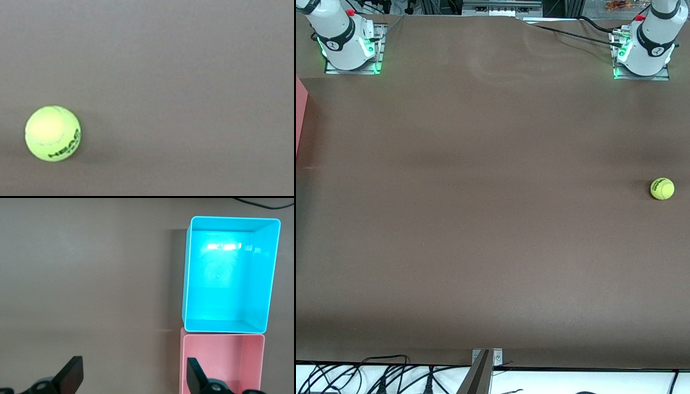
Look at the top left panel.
Edge to edge, the tennis ball at 54,133 spans 66 millimeters.
